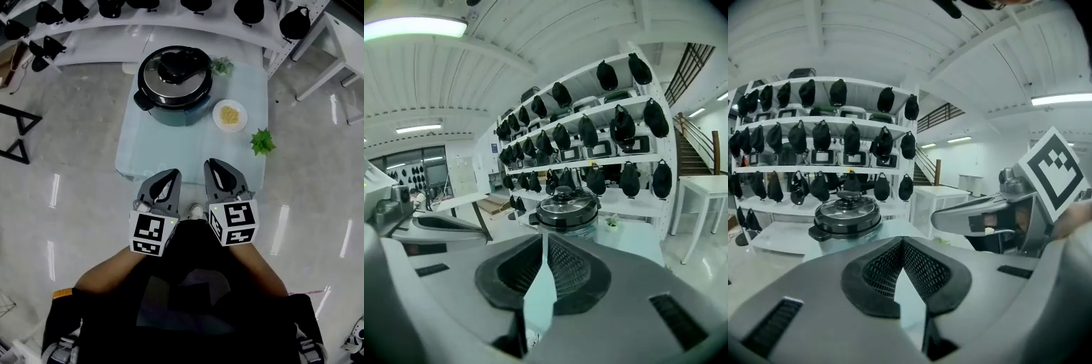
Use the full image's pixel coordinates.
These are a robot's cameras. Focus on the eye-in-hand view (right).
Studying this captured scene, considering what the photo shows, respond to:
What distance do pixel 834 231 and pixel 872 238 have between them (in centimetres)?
11.7

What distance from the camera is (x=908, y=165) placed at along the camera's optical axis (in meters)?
1.088

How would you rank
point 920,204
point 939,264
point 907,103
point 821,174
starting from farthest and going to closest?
point 920,204
point 907,103
point 821,174
point 939,264

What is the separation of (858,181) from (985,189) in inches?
159.37

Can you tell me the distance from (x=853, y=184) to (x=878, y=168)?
0.261 meters

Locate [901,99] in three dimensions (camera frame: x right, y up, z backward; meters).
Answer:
(-0.077, 0.938, -1.043)

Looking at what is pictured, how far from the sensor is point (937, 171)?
13.658 ft

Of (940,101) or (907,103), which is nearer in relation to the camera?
(907,103)

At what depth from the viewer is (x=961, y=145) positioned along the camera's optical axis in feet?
13.922

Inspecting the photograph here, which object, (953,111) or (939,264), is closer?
(939,264)

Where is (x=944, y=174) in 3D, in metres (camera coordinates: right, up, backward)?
(1.604, 0.347, -4.924)

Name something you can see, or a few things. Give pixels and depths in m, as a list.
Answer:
- cooker [846,215]: 0.302 m

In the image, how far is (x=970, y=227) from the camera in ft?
0.341

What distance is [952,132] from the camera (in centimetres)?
433.0

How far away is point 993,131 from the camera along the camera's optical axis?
314.5 cm

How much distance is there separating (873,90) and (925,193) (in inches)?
55.30

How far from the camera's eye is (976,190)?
11.718 ft

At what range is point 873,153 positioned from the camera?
85.1 cm
